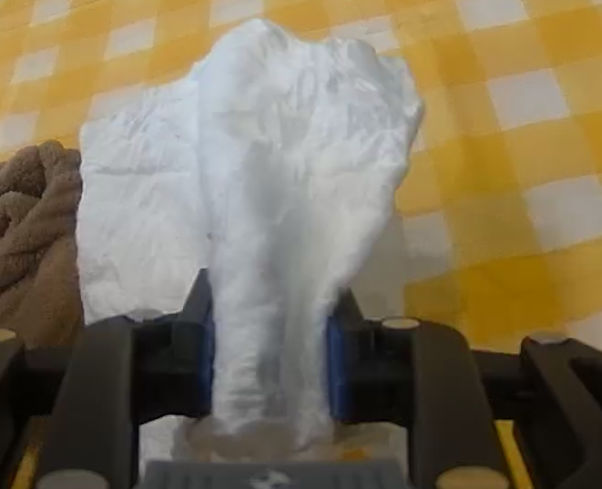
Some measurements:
* **the spot at pixel <531, 163> distance to camera:** 260 millimetres.
* **camera depth of the spot at pixel <576, 86>:** 272 millimetres.
* **viewer distance to the spot at pixel <195, 1>:** 371 millimetres.
* **camera-to-spot at pixel <3, 100> distance:** 372 millimetres.
* **the spot at pixel <484, 150> depth:** 269 millimetres.
